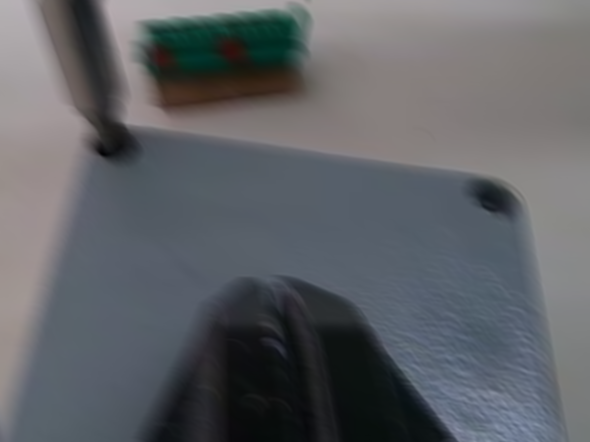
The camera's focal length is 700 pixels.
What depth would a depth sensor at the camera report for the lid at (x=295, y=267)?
11.0 centimetres
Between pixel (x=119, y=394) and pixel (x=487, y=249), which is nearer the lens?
pixel (x=119, y=394)
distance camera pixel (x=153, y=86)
20.1 centimetres
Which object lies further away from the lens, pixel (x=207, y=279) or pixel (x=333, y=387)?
pixel (x=207, y=279)
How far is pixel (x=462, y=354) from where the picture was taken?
10.6 centimetres
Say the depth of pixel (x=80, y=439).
8.8 centimetres
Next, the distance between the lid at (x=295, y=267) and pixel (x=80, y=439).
4.1 centimetres
